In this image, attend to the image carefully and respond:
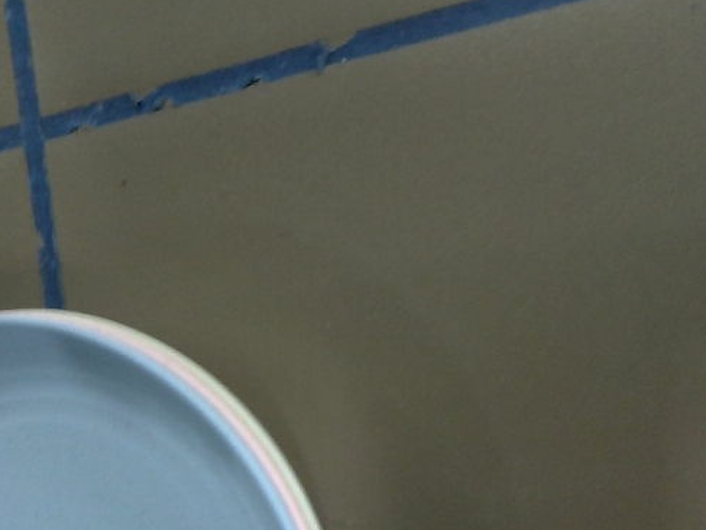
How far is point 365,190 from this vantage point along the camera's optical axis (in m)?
0.260

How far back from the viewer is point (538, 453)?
0.815 feet

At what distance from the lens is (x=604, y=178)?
244mm

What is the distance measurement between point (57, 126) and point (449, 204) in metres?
0.175

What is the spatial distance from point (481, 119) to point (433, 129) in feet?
0.058

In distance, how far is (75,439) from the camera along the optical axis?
0.870 ft

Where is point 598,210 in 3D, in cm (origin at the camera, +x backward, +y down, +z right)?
(-24.5, -2.0, 8.8)

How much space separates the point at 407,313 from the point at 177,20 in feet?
0.511

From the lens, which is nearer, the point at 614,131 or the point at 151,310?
the point at 614,131

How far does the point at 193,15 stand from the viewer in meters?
0.277

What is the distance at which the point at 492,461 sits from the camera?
0.251 meters

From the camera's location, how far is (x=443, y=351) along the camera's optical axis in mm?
254

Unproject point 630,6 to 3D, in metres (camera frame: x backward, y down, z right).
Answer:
(-0.242, -0.092, 0.098)

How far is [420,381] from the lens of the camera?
25.6cm

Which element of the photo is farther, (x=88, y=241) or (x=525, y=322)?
(x=88, y=241)

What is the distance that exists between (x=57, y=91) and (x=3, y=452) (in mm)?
156

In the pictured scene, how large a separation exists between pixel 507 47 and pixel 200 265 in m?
0.147

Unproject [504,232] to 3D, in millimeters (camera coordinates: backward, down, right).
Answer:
(-250, -12, 56)

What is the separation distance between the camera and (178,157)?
0.276 m

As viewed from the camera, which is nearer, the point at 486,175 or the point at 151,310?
the point at 486,175

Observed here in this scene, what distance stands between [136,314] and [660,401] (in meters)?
0.203
